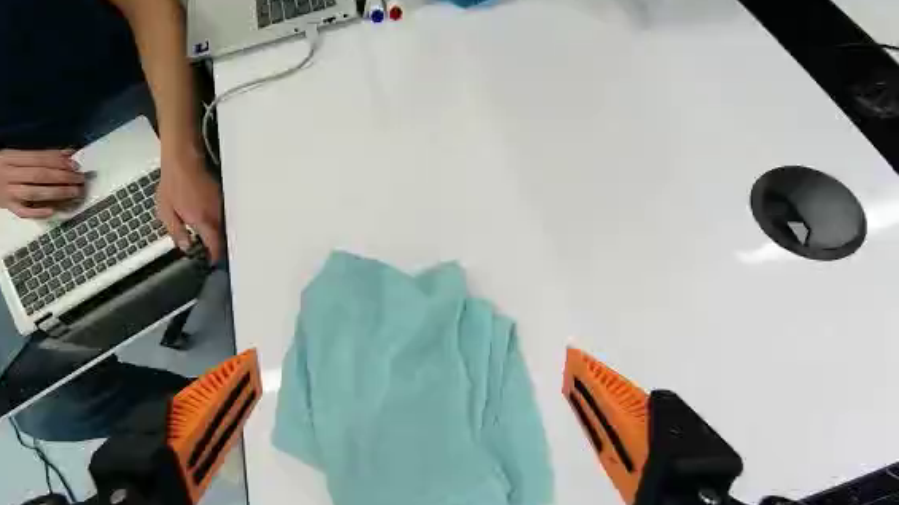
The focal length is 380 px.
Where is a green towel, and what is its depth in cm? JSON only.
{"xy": [409, 402], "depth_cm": 24.5}
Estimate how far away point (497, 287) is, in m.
0.32
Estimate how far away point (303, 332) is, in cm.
27.8
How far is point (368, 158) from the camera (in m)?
0.39
